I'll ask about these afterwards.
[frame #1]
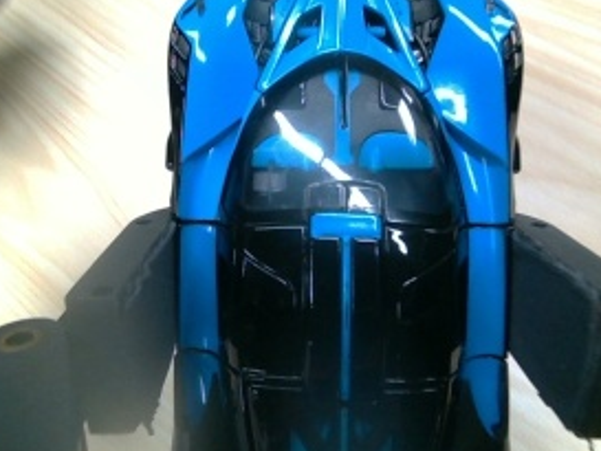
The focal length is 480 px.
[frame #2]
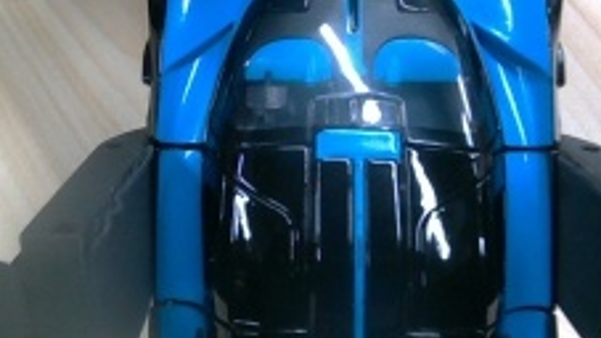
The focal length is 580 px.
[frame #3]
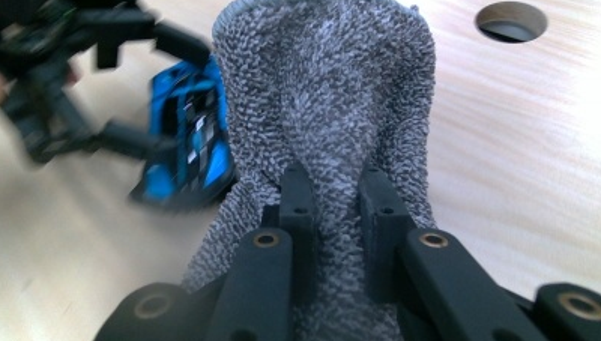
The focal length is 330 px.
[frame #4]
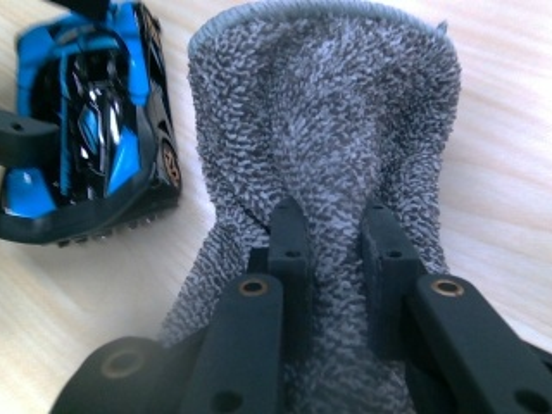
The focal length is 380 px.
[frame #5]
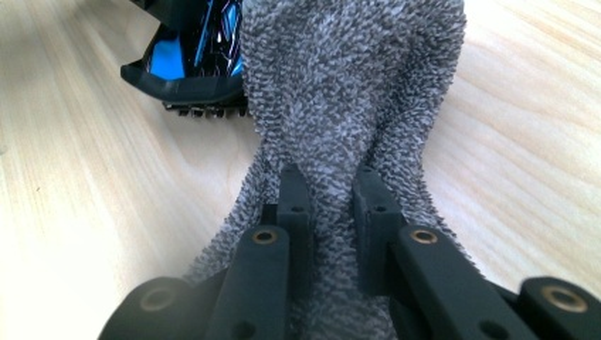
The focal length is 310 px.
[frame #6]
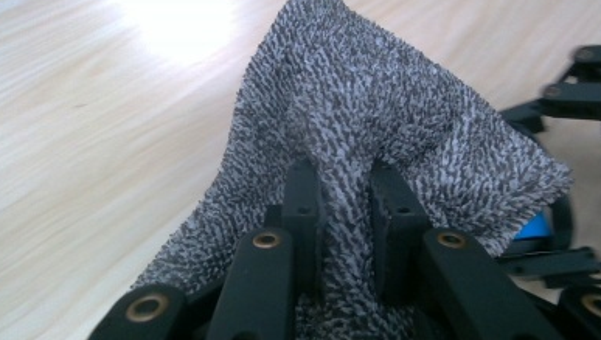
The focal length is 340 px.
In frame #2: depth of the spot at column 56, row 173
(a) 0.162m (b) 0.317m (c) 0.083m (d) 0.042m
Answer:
(a) 0.162m
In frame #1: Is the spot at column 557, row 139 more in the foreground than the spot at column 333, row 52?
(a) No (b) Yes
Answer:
(a) No
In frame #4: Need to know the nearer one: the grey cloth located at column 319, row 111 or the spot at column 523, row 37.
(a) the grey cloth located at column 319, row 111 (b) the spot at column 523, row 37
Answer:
(a) the grey cloth located at column 319, row 111
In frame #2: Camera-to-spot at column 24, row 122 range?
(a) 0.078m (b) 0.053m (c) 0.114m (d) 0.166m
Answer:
(d) 0.166m
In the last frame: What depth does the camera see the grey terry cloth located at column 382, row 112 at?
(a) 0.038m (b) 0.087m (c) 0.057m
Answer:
(b) 0.087m
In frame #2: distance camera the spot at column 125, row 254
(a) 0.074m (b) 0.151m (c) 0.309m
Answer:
(a) 0.074m
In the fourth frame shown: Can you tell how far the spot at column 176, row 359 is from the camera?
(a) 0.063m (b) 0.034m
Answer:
(a) 0.063m
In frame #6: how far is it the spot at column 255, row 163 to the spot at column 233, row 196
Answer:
0.011m
